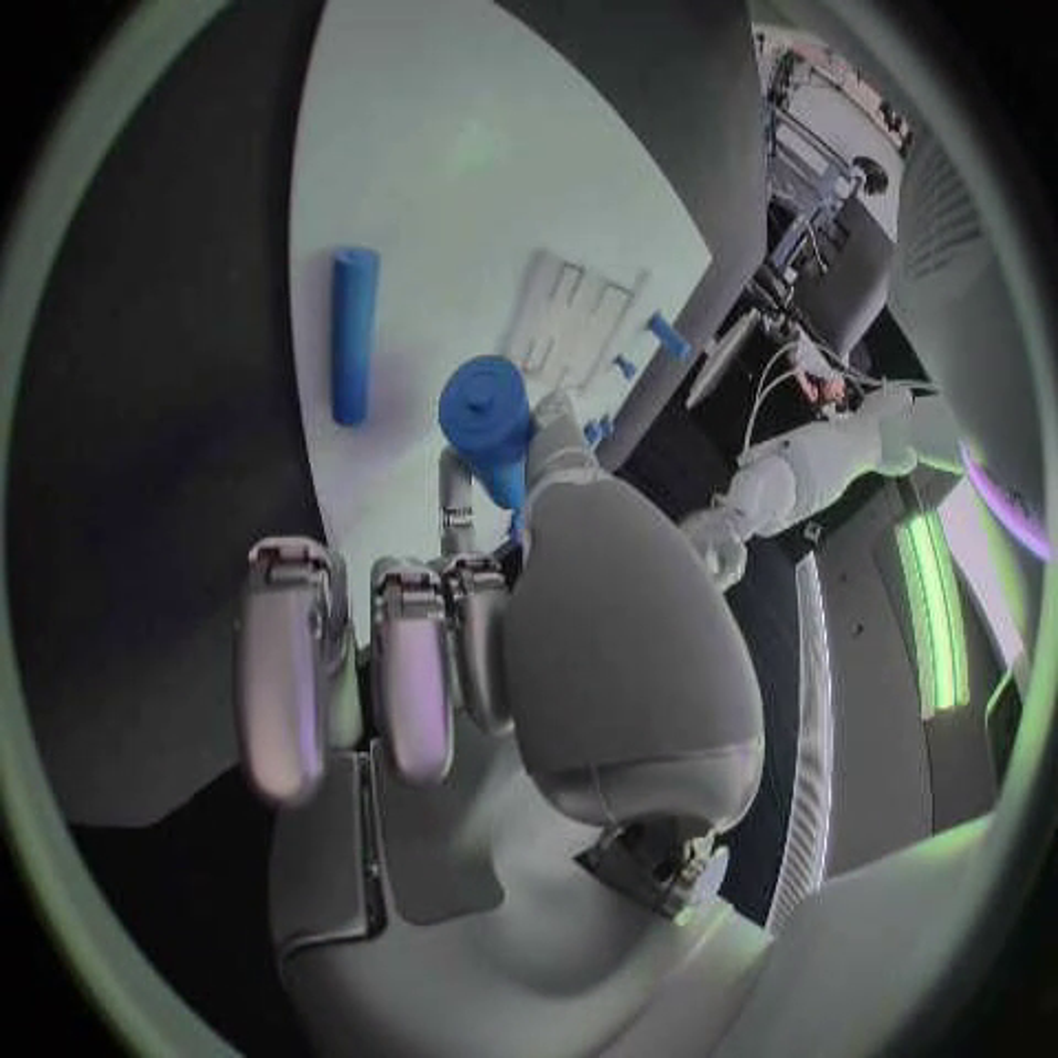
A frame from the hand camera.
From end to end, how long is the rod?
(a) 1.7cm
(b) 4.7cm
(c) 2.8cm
b

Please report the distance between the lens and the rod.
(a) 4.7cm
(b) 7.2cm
b

